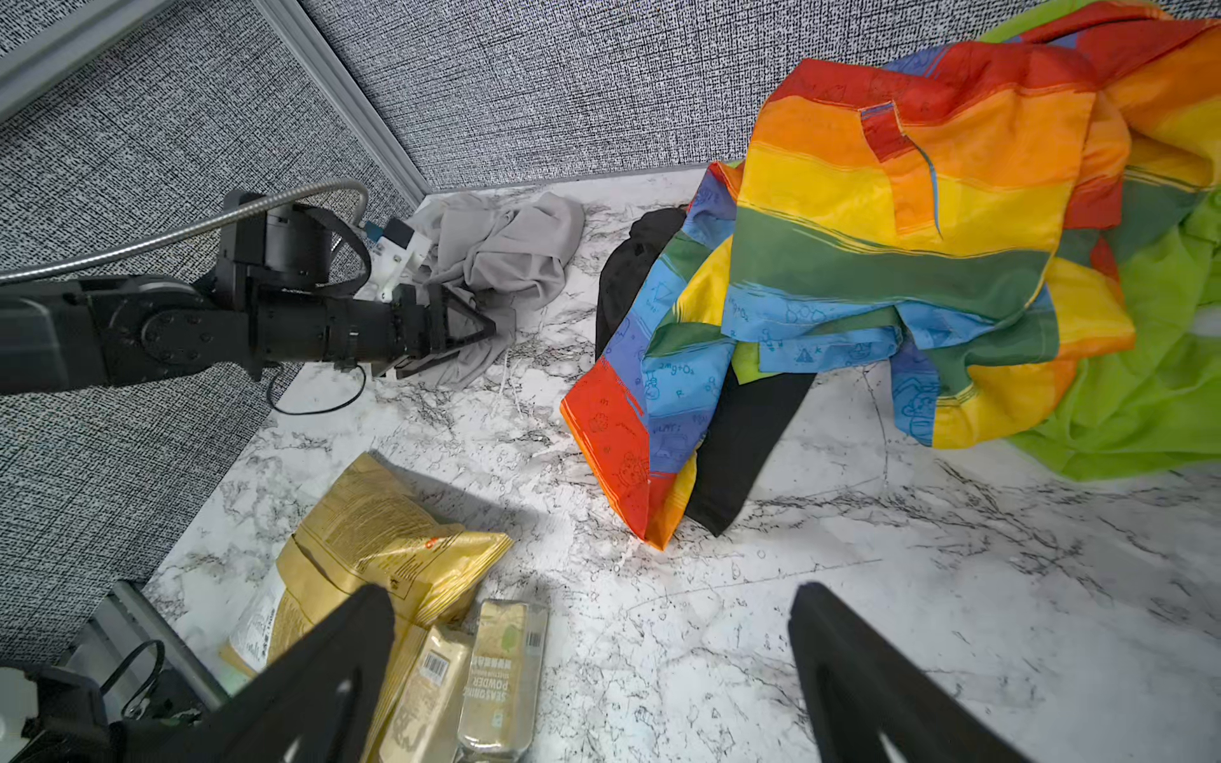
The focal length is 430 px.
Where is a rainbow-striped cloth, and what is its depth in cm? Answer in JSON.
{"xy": [938, 197], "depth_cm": 28.7}
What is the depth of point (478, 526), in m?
0.412
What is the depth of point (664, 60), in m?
0.529
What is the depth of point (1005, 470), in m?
0.284
